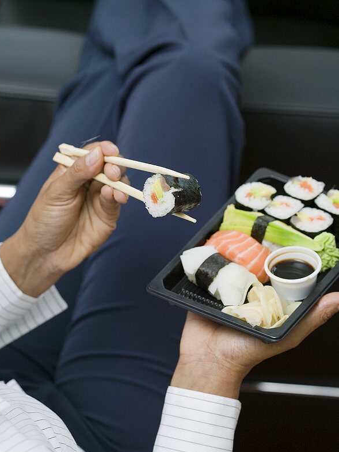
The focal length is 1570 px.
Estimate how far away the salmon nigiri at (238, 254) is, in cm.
135.4
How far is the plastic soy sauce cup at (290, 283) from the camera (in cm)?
134.2
